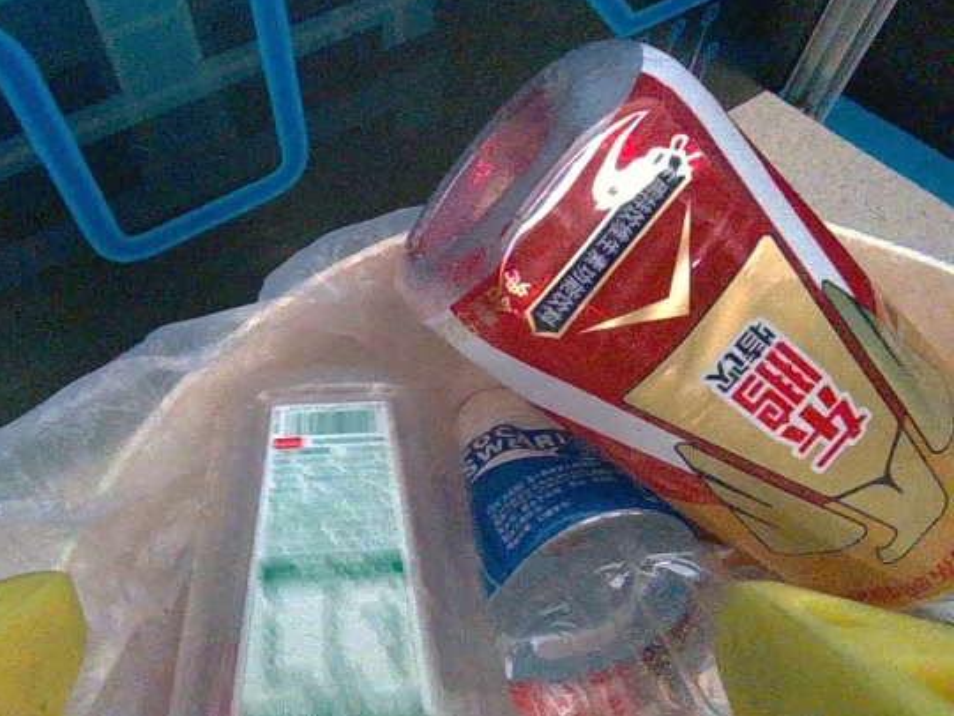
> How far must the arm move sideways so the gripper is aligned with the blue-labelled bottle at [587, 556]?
The horizontal offset in the image from the tool tip to the blue-labelled bottle at [587, 556] is 1.8in right.
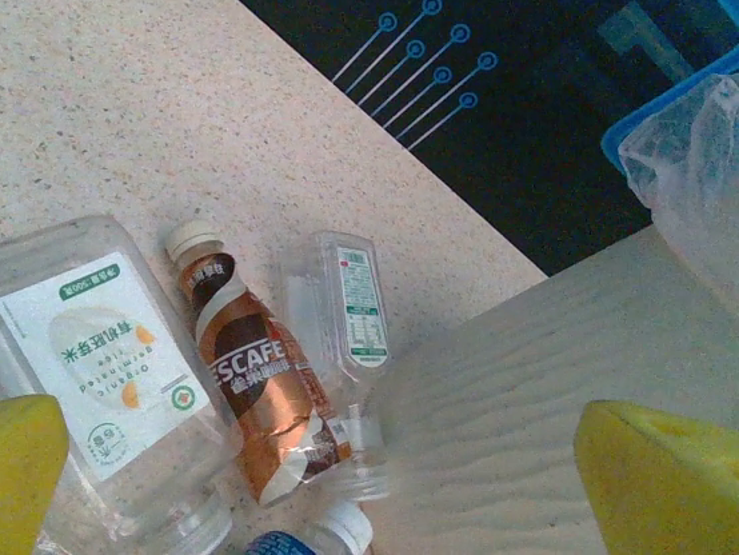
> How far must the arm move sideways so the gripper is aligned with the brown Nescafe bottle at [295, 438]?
The horizontal offset in the image from the tool tip to the brown Nescafe bottle at [295, 438] is 0.5in left.
